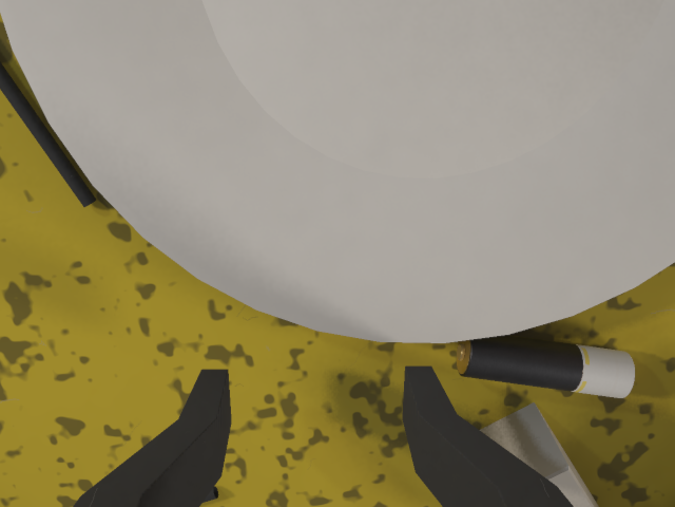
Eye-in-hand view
- depth from camera for the battery at (x=547, y=364)
Use millimeters. Return JSON.
- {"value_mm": 182}
- Quick one: point (x=22, y=214) or point (x=621, y=415), which is farther out from the camera? Return JSON.
- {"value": "point (x=621, y=415)"}
- Give the depth of point (x=92, y=395) relative to the camera. Use millimeters. Return JSON.
- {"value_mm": 198}
- How far off is the battery at (x=547, y=364) from point (x=150, y=93) (millimeters)? Return JSON.
- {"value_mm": 133}
- what is distance of point (x=151, y=273) to the camera
Use millimeters. Return JSON.
- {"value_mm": 183}
- Point (x=22, y=214) is how far from point (x=151, y=273) (millimeters)? Return JSON.
- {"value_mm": 39}
